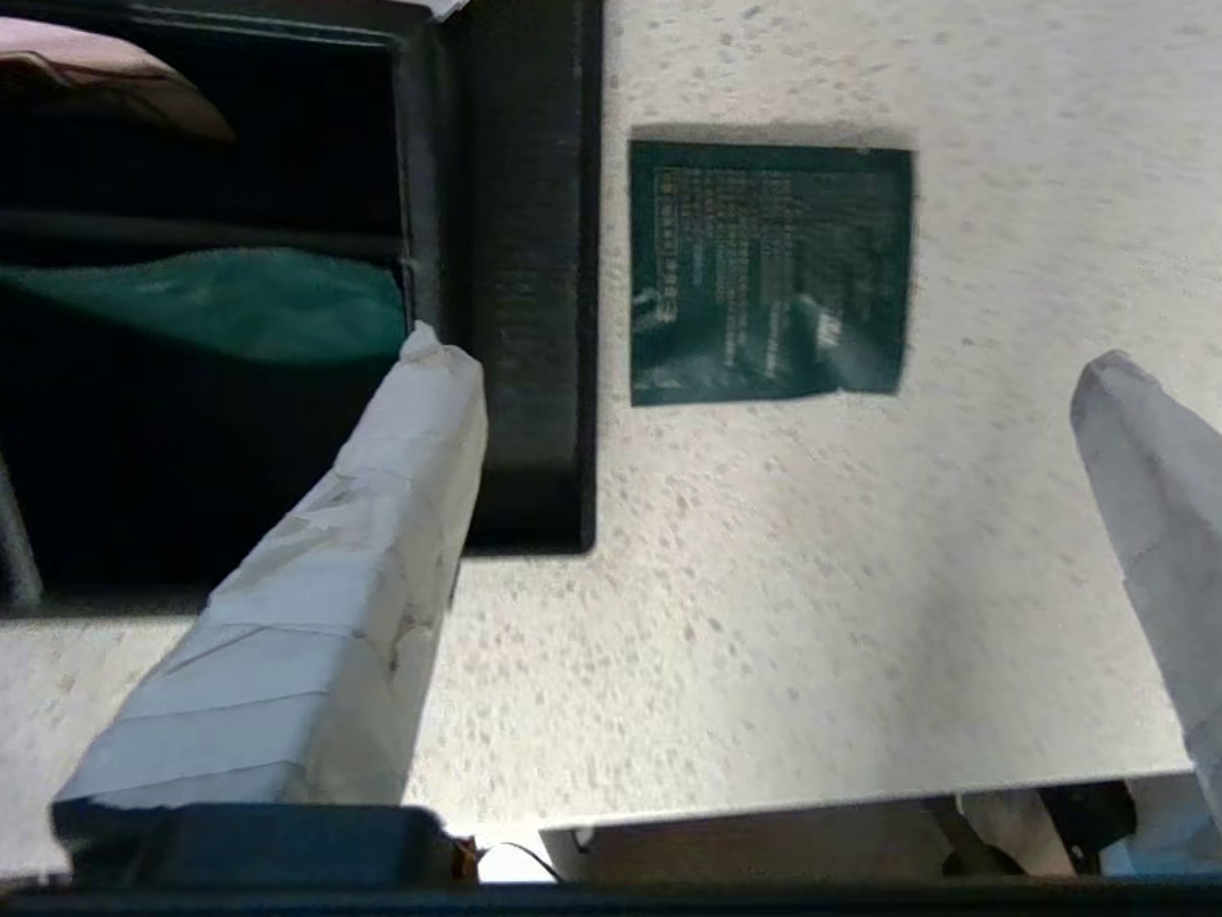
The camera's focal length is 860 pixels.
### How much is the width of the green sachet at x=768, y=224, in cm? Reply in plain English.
Measured across, the green sachet at x=768, y=224 comes to 7.7 centimeters.

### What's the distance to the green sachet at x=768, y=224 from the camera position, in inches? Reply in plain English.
From the viewpoint of this photo, the green sachet at x=768, y=224 is 9.1 inches away.

